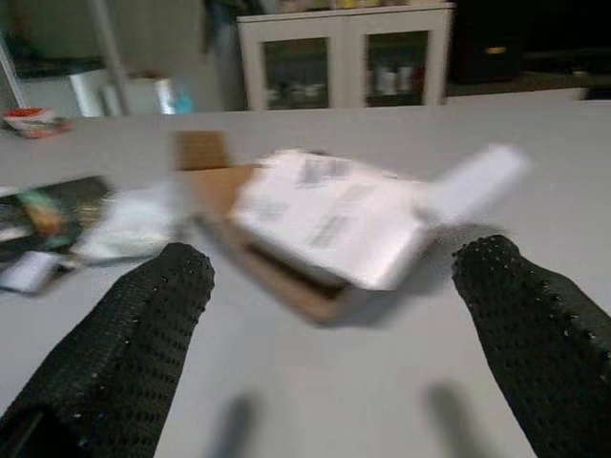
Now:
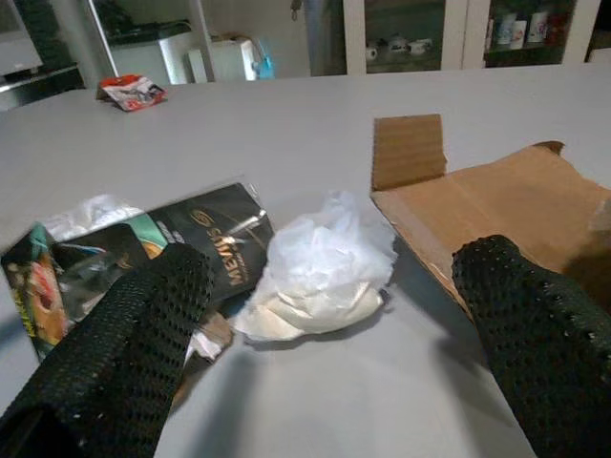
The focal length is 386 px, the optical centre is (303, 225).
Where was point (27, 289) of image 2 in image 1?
out of view
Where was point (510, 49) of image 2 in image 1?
[385, 94]
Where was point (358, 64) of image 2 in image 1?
[257, 102]
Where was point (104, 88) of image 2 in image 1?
[6, 118]
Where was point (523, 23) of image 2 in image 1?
[394, 74]
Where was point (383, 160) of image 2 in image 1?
[183, 156]
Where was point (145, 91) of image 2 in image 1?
[48, 121]
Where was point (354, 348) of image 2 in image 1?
hidden
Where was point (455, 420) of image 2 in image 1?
hidden
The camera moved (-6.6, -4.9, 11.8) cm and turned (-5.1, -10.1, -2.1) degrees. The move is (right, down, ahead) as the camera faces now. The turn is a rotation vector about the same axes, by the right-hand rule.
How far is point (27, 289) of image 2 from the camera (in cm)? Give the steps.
In image 1: out of view, so can't triangulate
Estimated depth: about 13.3 cm
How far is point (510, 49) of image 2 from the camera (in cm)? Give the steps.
In image 1: (385, 94)
Lens distortion: small
Corrected for the turn = (385, 94) rotated by (5.1, 10.1, 2.1) degrees = (470, 50)
Shift in x = 470 - 510 = -40 px
Pixels from centre = 470 - 303 = 167 px
Depth = (focal length * move right - pixels from centre * move ahead) / shift = (386 * (-6.6) - 167 * 11.8) / (-40) = (-2547.6 - 1970.6) / (-40) = -4518.2 / (-40) = 113.0 cm
